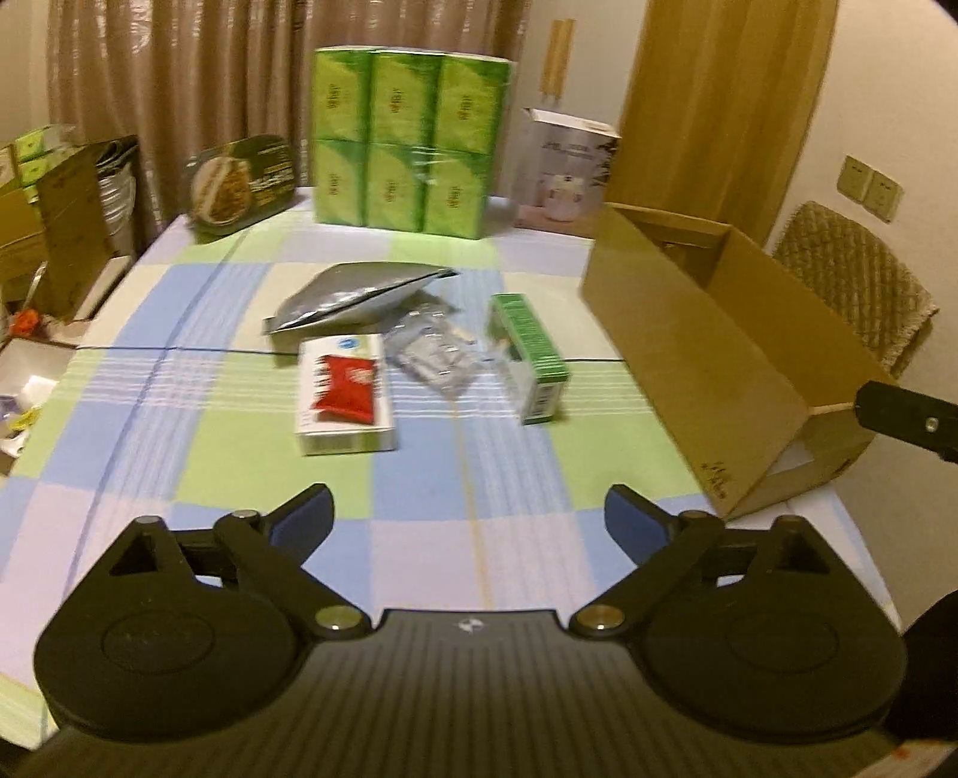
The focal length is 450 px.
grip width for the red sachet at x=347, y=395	39 mm
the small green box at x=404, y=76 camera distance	456 mm
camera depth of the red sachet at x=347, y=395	314 mm
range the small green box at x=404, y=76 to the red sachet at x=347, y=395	412 mm
